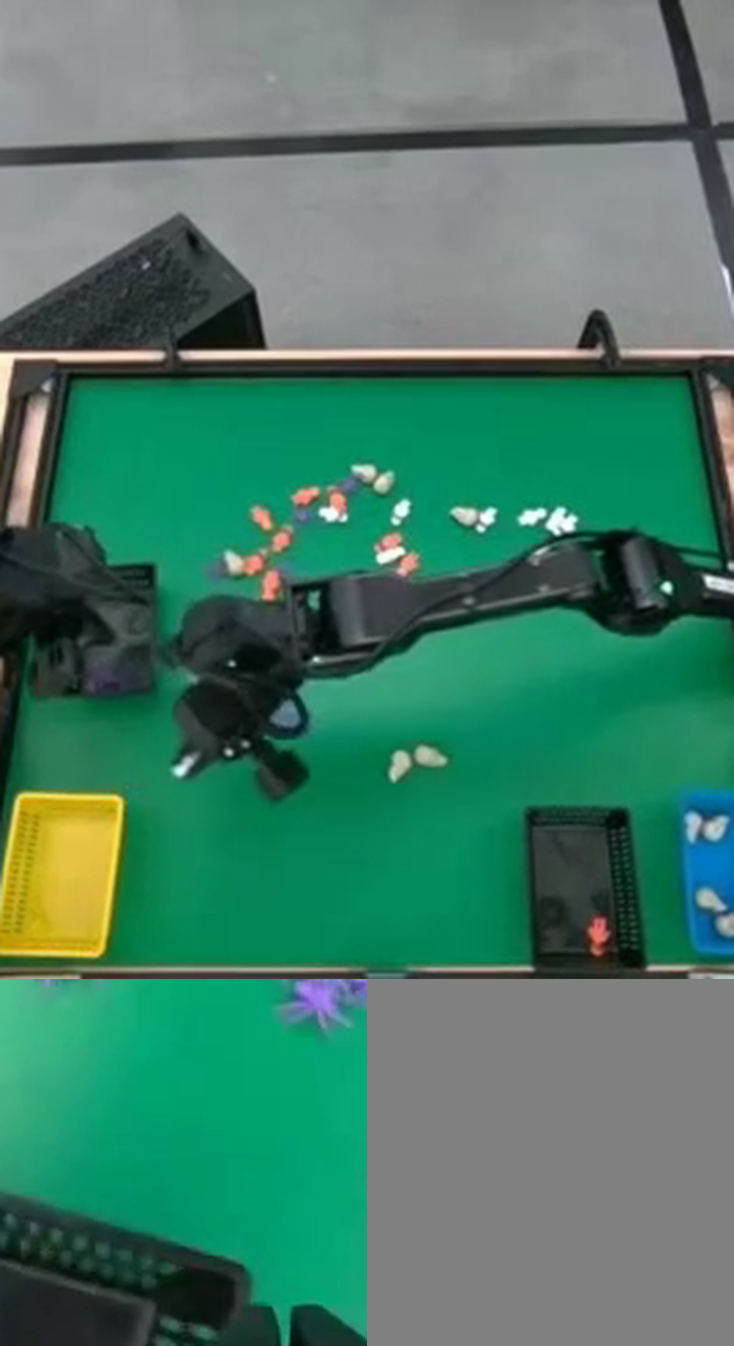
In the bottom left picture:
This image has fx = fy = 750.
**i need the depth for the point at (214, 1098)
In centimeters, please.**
28.1 centimeters

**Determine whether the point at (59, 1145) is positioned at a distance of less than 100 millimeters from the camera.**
no

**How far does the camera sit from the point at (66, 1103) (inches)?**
10.5 inches

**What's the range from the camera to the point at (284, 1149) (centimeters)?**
28.4 centimeters

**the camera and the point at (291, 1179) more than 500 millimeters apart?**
no

